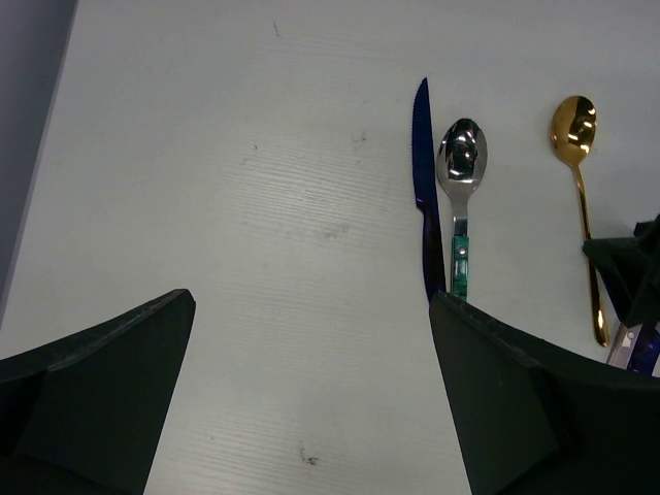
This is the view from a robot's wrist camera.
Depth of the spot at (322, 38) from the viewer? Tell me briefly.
Depth: 36.4 centimeters.

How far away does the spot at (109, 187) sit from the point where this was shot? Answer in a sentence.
Its depth is about 35.6 centimeters.

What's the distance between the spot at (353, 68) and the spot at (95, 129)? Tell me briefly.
About 24.0 centimeters apart.

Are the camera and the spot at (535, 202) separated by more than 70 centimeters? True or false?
false

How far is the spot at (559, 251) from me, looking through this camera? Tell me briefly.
33.5 centimeters.

